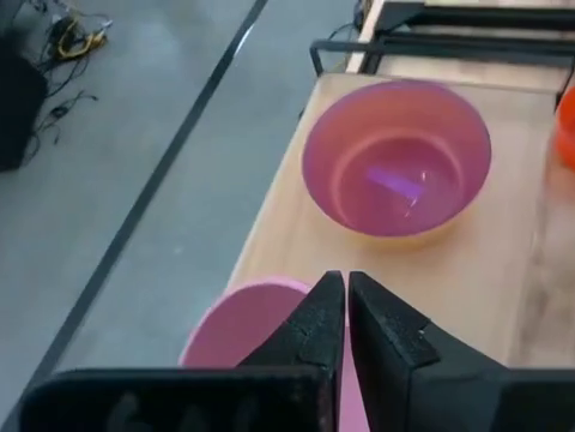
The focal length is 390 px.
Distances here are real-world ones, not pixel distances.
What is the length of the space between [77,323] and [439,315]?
164.7 centimetres

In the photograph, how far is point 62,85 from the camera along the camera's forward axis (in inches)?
89.64

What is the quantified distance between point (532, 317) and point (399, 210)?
0.659 ft

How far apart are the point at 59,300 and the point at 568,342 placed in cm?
177.6

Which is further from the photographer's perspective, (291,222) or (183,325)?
(183,325)

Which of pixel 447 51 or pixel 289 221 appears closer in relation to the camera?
pixel 289 221

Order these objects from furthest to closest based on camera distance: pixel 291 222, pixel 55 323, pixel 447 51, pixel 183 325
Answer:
pixel 55 323 > pixel 183 325 > pixel 447 51 > pixel 291 222

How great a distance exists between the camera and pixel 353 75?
350mm

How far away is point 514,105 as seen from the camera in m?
0.290

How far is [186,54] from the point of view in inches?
81.94

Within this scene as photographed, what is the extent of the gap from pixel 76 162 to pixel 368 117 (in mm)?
2013

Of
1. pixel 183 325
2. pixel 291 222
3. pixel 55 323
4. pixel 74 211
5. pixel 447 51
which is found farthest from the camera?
pixel 74 211

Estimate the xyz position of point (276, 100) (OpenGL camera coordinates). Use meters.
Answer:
(-0.049, 0.524, -1.769)

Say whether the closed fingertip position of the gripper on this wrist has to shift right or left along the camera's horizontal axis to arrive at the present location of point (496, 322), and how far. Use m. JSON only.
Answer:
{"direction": "right", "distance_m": 0.113}

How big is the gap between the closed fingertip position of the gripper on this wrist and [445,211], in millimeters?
174

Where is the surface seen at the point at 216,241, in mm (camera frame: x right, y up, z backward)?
(-277, -101, -1543)

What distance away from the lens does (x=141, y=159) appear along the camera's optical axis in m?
1.845

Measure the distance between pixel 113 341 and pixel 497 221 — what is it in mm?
1536

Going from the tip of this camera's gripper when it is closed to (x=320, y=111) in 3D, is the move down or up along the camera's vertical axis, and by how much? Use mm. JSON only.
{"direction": "up", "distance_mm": 112}

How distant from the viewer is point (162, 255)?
1586mm

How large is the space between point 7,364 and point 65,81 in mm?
1546

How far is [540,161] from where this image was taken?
265 millimetres

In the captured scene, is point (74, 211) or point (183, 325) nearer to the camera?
point (183, 325)

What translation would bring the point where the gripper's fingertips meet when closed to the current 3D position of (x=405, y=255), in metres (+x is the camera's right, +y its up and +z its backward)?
(0.066, -0.007, -0.156)

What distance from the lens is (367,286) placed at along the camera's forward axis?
0.093m

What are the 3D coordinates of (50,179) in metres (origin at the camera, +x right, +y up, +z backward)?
(-1.156, 0.179, -1.959)

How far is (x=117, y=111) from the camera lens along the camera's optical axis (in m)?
2.040
